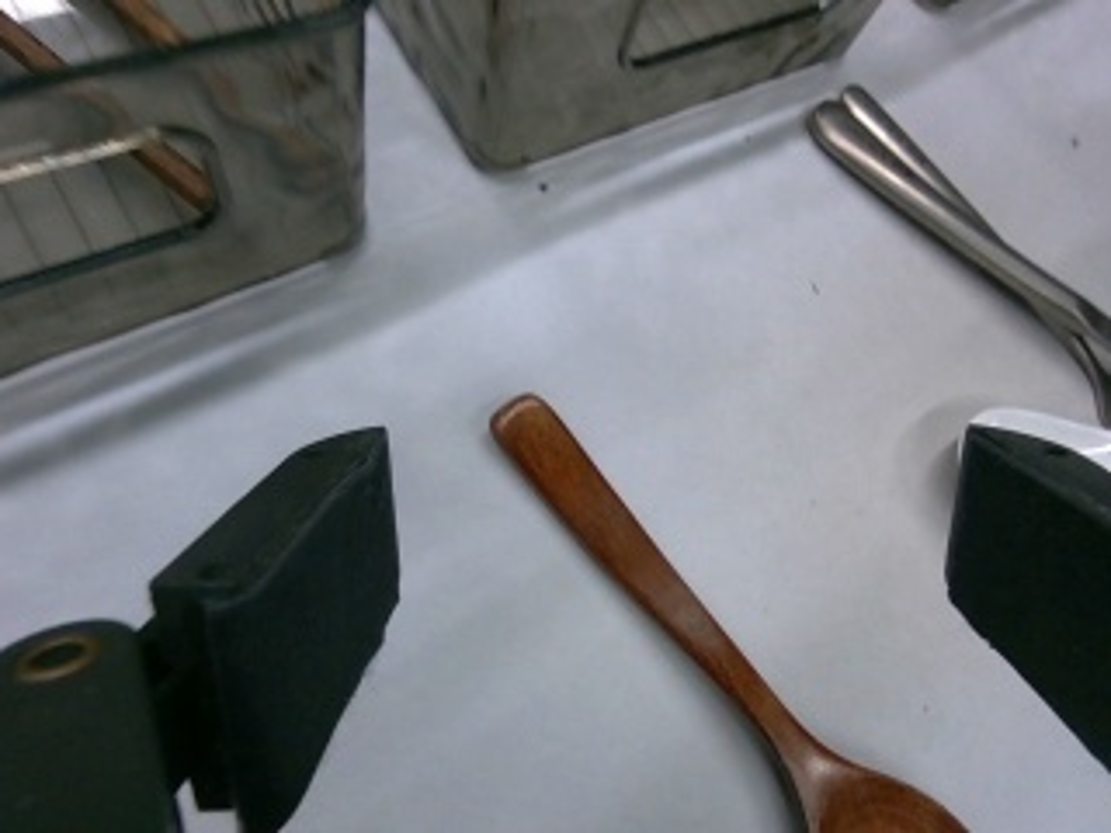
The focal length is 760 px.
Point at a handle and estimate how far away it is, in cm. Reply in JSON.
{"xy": [529, 432], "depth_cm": 18.4}
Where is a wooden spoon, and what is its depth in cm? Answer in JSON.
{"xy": [852, 800], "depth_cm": 17.0}
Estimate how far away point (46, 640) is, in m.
0.06
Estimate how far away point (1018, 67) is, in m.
0.29
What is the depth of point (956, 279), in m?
0.25
